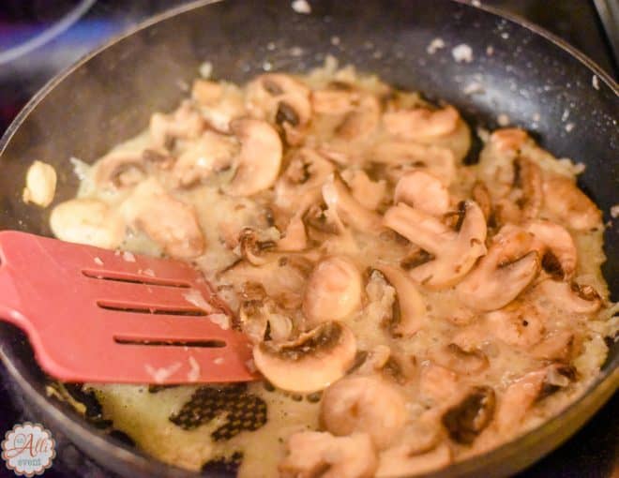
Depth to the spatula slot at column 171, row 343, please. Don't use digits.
Four hundred twenty-eight millimetres
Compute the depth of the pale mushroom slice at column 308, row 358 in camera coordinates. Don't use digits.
Four hundred twenty millimetres
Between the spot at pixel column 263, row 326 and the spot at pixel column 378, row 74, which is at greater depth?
The spot at pixel column 378, row 74
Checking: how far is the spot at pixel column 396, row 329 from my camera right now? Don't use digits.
Four hundred thirty-six millimetres
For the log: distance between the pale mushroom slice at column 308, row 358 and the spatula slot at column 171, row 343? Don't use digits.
Fifty-five millimetres
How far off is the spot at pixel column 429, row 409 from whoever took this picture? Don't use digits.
Four hundred eleven millimetres
